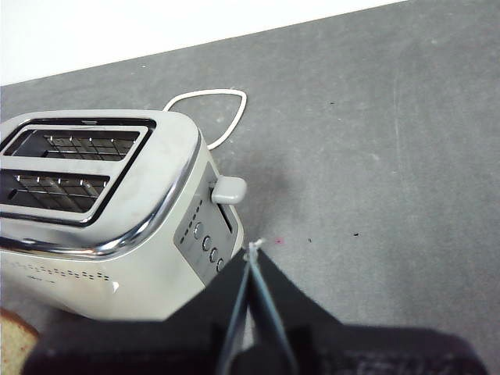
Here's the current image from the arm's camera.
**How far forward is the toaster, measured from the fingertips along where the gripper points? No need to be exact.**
Roughly 10 cm.

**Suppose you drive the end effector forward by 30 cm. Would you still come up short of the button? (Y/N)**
N

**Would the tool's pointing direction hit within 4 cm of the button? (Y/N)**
N

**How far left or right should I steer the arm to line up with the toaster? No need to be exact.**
Probably 11 cm to the left.

